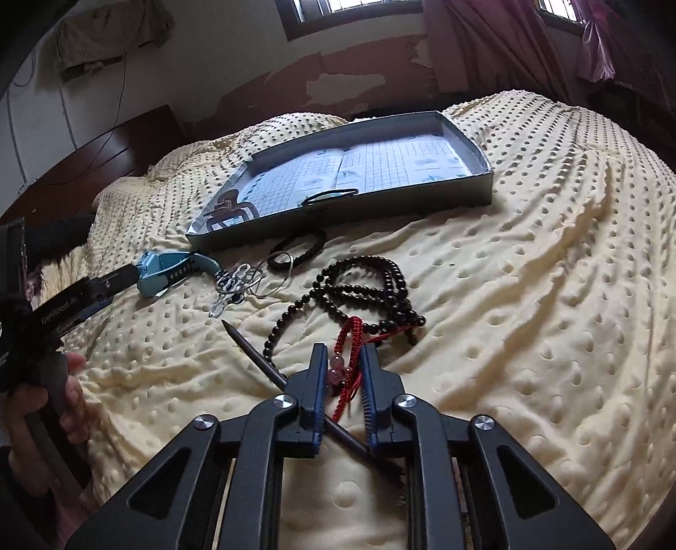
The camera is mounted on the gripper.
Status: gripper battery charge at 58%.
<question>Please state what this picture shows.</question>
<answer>The picture shows a gripper reaching towards beaded strands, a dark pointed stick and other small items on a bed with a cream textured cover, with a shallow grey tray behind them.</answer>
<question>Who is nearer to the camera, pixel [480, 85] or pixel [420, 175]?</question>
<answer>Between pixel [480, 85] and pixel [420, 175], the lens is nearest to pixel [420, 175].</answer>
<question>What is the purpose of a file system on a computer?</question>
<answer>A file system organises how data is stored on and retrieved from a storage device.</answer>
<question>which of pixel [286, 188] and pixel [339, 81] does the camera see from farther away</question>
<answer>In this photo, of pixel [286, 188] and pixel [339, 81], the more distant one is pixel [339, 81].</answer>
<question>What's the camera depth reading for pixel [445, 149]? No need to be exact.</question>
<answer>From the lens, pixel [445, 149] is about 299 mm away.</answer>
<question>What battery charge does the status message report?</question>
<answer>58%</answer>
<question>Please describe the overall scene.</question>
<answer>The scene is a bedroom in which a cream, dotted cover is spread over a bed and several small items lie on it. A hand holding a black device is visible at the left edge, and gripper jaws extend from the bottom. In the background are a worn wall, windows and purplish curtains.</answer>
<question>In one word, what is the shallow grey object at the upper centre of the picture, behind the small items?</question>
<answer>Tray</answer>
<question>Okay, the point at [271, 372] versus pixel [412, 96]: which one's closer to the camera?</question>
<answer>In the depth comparison of the point at [271, 372] and pixel [412, 96], the closer one is the point at [271, 372].</answer>
